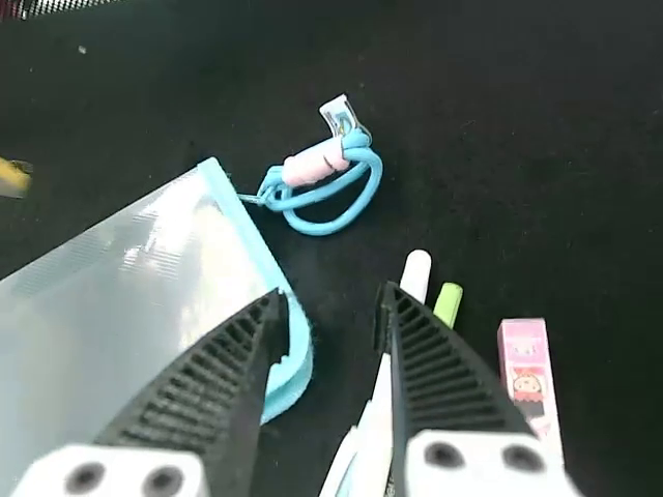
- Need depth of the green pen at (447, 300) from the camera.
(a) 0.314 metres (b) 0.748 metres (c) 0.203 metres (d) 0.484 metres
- c
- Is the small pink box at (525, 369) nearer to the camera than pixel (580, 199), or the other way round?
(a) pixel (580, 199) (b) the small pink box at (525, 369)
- b
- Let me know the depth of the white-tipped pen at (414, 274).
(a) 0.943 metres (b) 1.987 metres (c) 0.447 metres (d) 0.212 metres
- d
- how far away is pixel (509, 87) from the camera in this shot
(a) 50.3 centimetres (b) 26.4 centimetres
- b
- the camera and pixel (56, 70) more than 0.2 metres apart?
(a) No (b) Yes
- b
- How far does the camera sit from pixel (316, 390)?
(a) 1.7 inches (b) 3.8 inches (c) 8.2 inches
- c
